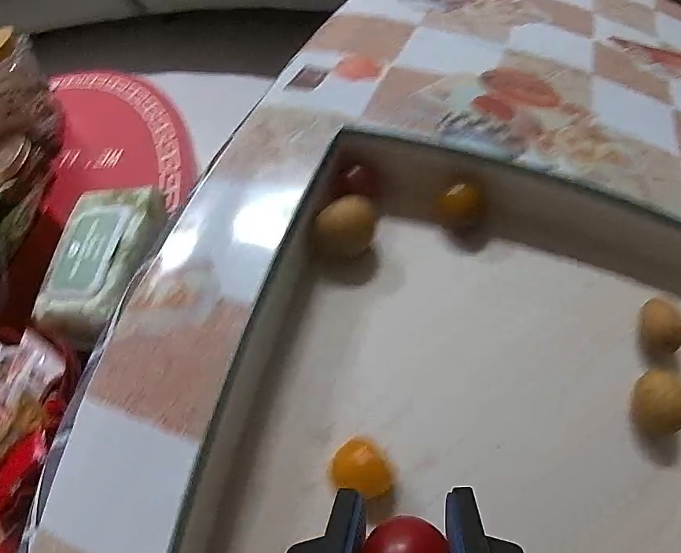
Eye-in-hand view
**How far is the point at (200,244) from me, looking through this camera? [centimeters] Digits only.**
22.9

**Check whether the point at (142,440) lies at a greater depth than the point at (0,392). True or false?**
False

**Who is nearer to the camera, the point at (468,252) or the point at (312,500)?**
point at (312,500)

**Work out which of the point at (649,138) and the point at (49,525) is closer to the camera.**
point at (49,525)

